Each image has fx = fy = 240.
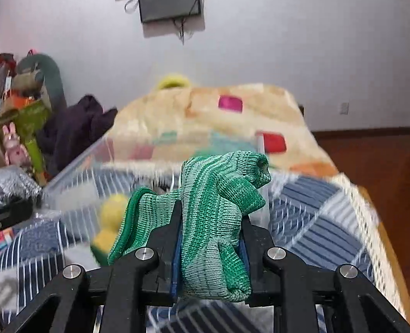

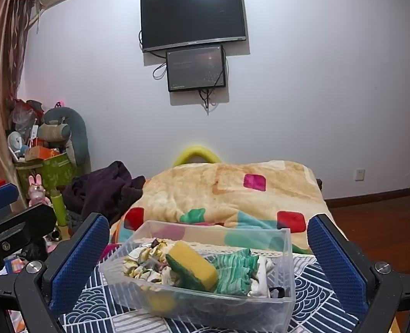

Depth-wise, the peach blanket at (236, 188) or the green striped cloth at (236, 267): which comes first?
green striped cloth
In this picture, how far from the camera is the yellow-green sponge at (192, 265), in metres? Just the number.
0.26
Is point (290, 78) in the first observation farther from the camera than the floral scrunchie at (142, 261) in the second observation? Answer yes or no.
Yes.
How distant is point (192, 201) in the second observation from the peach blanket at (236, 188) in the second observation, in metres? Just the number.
0.17
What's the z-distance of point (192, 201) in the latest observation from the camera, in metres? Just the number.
0.82
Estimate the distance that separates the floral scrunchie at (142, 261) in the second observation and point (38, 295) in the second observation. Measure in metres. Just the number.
0.26
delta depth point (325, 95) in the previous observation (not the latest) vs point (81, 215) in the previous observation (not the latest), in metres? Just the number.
1.30
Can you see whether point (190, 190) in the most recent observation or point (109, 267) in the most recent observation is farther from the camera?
point (190, 190) in the most recent observation
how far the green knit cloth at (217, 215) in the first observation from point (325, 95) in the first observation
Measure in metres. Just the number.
1.78
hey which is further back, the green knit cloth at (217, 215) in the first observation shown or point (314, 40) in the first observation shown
point (314, 40) in the first observation shown
